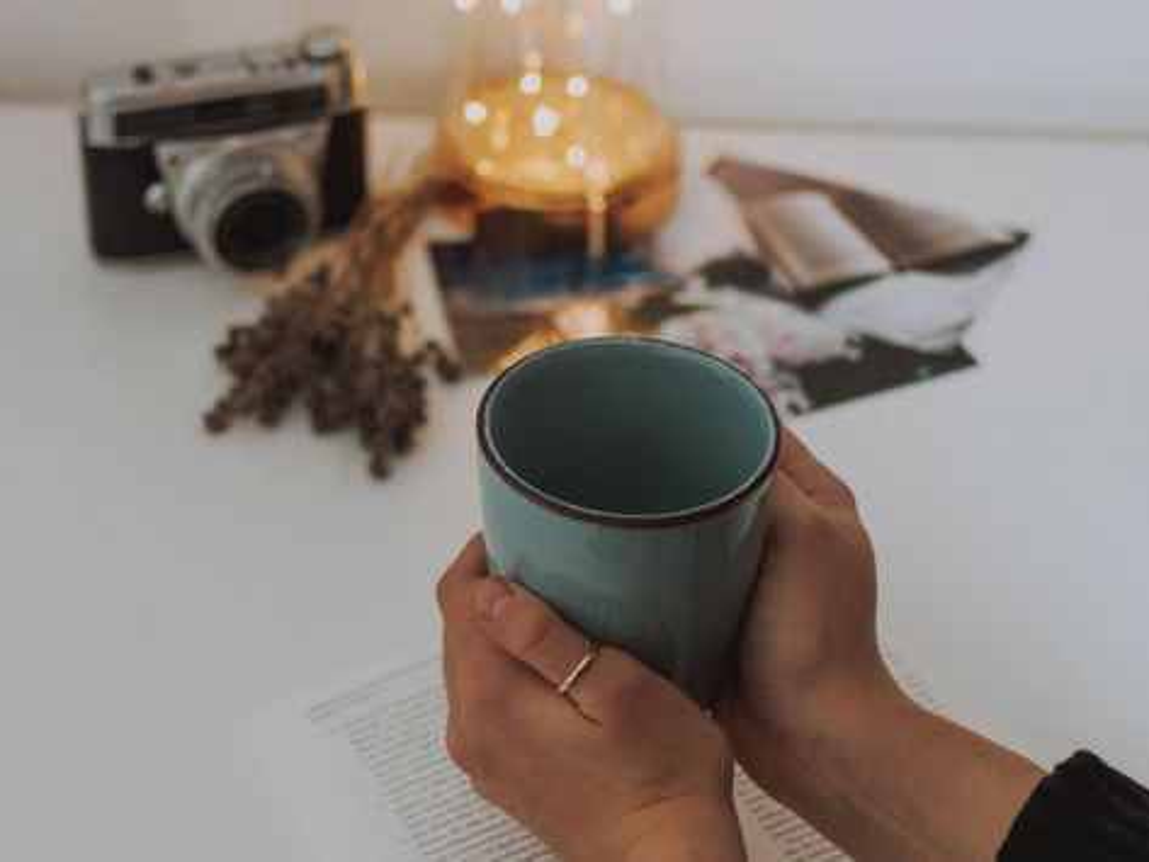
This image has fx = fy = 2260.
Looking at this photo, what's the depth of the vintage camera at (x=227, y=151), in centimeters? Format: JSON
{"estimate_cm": 91.9}
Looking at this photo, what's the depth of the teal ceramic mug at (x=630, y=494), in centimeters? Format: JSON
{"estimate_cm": 72.6}
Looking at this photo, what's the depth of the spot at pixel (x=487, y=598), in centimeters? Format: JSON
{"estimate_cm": 68.3}
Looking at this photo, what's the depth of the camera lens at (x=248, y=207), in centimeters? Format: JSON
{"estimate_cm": 92.2}
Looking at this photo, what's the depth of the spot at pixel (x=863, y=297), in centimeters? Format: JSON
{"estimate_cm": 95.2}
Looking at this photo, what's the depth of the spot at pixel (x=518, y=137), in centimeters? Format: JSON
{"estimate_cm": 100.2}
